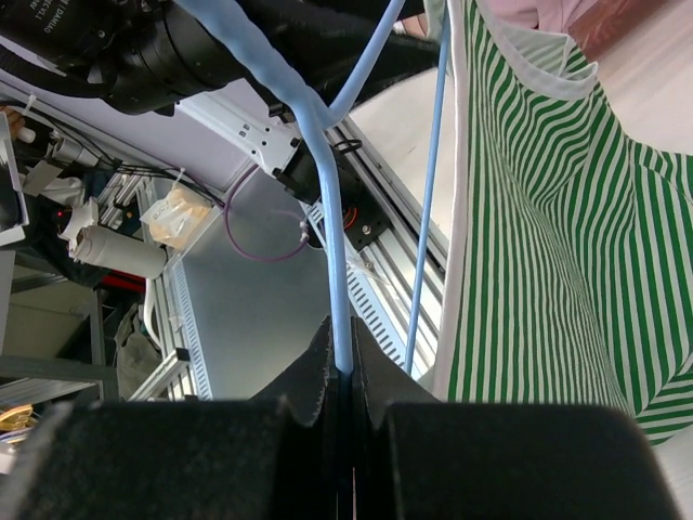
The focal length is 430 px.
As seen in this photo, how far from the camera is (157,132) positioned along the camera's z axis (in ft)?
2.58

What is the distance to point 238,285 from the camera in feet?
2.66

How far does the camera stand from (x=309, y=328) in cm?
66.4

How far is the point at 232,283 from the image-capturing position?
0.83 metres

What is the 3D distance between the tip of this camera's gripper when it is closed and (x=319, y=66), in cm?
14.8

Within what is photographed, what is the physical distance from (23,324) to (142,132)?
2.42 metres

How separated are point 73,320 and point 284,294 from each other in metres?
2.57

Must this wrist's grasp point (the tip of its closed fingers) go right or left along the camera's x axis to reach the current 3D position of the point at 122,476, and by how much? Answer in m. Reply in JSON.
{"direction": "left", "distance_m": 0.019}

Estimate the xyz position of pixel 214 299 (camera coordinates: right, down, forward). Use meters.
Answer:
(-0.272, 0.070, 0.847)

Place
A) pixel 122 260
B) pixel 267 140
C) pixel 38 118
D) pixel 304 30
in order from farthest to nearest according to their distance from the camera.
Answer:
1. pixel 122 260
2. pixel 38 118
3. pixel 267 140
4. pixel 304 30

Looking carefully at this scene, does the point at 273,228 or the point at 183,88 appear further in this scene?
the point at 273,228

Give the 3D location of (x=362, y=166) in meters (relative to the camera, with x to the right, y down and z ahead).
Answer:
(0.019, -0.162, 0.700)

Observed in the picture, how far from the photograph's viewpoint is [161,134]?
79.3 cm

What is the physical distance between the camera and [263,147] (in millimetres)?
561

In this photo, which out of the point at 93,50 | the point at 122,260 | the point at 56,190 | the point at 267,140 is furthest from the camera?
the point at 56,190

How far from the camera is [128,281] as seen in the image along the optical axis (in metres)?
1.76

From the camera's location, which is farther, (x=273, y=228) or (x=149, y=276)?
(x=149, y=276)

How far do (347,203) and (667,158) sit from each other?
0.41 m

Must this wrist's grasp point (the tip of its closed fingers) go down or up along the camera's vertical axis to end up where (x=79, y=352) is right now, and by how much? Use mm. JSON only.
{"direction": "down", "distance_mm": 533}

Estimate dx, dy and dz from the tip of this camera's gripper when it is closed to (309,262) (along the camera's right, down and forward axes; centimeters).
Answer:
(-6.8, -2.3, 55.9)

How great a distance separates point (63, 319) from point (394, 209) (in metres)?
2.77

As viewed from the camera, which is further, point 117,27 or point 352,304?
point 352,304

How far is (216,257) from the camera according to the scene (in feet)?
2.91

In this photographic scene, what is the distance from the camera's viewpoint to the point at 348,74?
22.9cm

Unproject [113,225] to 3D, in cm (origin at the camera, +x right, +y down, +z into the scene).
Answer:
(-73.0, -11.9, 129.3)

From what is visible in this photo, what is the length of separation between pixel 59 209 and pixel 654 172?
147.5cm
